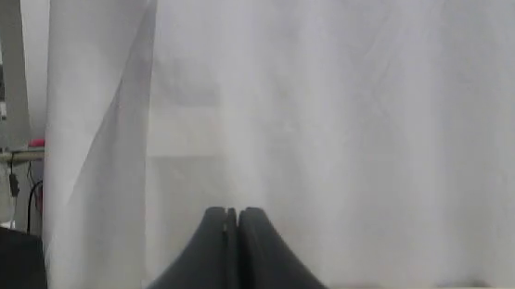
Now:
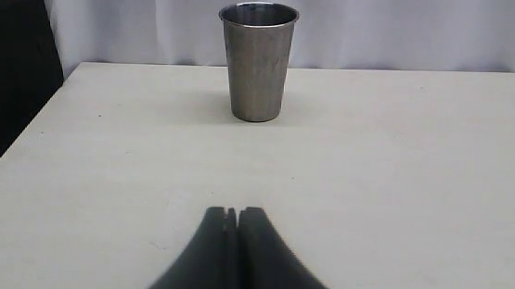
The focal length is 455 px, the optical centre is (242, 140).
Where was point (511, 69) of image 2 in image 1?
[486, 283]
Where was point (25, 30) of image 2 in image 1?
[20, 271]
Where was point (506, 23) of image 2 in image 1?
[470, 241]
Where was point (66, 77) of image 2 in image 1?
out of view
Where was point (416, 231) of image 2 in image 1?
out of view
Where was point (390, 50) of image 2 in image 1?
[368, 269]
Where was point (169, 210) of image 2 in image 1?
out of view
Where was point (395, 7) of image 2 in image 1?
[366, 230]
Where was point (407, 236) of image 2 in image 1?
out of view
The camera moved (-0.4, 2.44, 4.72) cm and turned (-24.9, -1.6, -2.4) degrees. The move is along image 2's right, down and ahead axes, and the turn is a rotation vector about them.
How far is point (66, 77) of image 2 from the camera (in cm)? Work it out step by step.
Same point in image 1: out of view, so can't triangulate
Depth ≈ 65.2 cm
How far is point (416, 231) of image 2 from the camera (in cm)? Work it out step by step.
Same point in image 1: out of view, so can't triangulate
Depth ≈ 39.6 cm
